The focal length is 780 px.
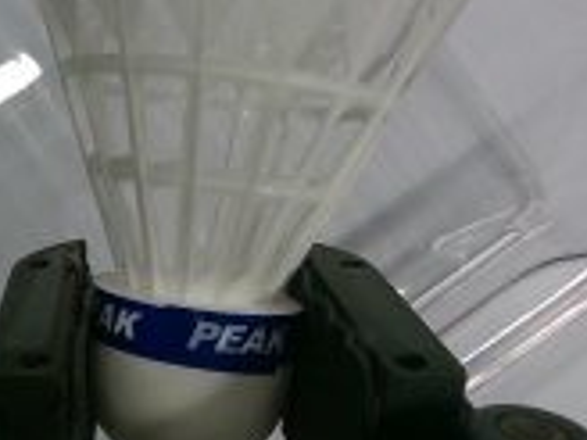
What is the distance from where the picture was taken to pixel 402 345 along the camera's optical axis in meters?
0.084

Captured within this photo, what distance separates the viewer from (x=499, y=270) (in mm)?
235

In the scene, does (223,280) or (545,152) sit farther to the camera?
(545,152)

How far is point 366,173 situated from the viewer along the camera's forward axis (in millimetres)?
230

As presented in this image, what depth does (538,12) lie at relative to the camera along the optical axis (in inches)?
9.90

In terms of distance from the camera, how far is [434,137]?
23.7 cm

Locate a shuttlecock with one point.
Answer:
[216, 177]

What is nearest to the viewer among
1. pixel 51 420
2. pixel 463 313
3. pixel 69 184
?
pixel 51 420

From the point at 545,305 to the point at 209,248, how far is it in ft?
0.566

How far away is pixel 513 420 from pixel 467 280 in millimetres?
155

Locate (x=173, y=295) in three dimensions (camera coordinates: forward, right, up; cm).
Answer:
(8.7, -1.4, -0.8)

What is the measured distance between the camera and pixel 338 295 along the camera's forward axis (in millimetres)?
93

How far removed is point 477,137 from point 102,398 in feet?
0.568

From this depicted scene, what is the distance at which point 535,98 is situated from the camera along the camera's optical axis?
247mm

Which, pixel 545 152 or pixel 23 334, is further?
pixel 545 152

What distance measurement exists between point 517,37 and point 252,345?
0.185m

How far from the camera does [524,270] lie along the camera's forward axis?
237 mm

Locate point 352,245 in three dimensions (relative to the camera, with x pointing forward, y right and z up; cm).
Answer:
(22.5, 1.5, -0.7)
